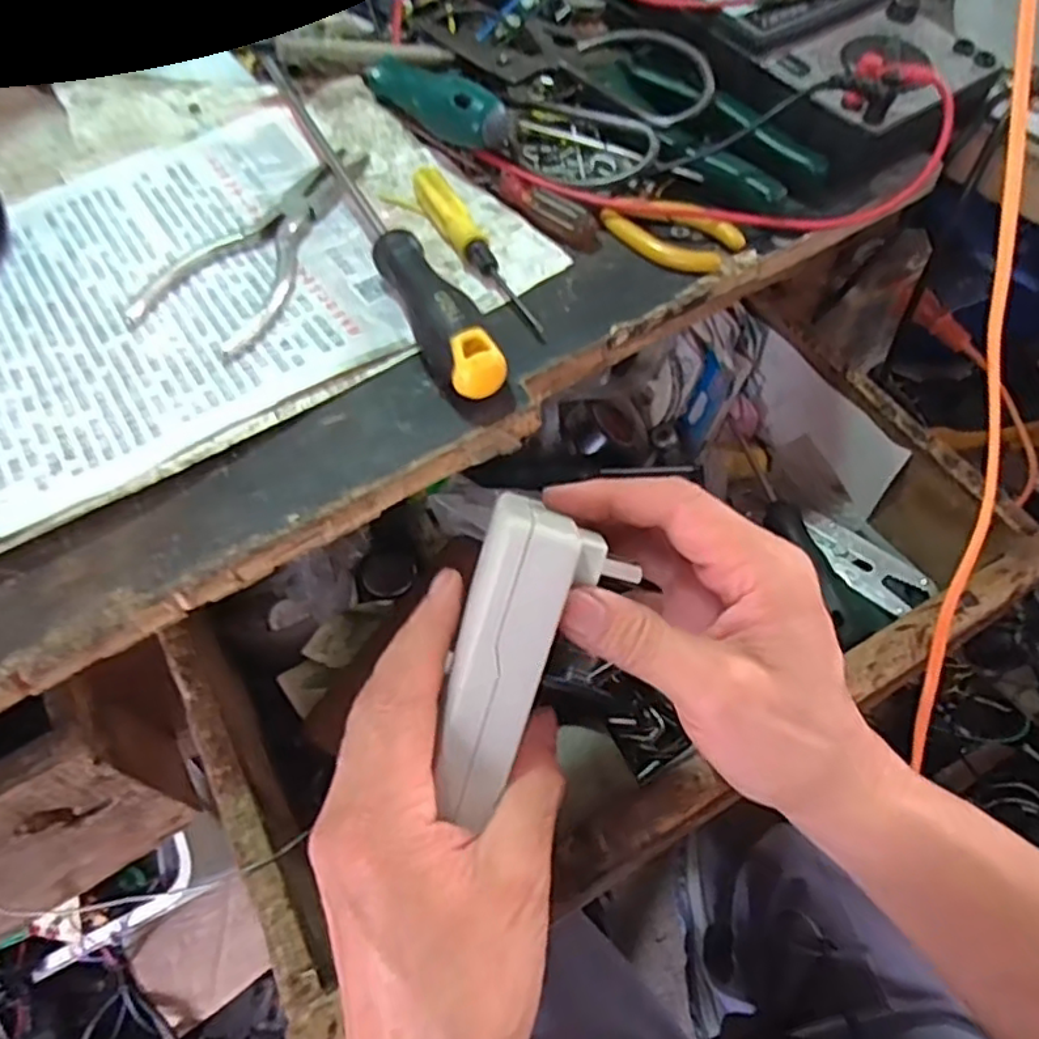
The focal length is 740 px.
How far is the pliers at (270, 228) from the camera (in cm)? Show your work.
Opposite edges: (126, 323), (368, 159)
Physical size parallel to the image plane ≈ 14.6 cm
Apparent size = √((368 − 126)² + (323 − 159)²) = 292 px
Depth = focal length × physical size / apparent size = 740 × 14.6 / 292 = 37.0 cm
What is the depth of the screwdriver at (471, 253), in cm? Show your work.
Opposite edges: (415, 170), (544, 341)
Physical size parallel to the image plane ≈ 10.2 cm
Apparent size = √((544 − 415)² + (341 − 170)²) = 214 px
Depth = focal length × physical size / apparent size = 740 × 10.2 / 214 = 35.3 cm
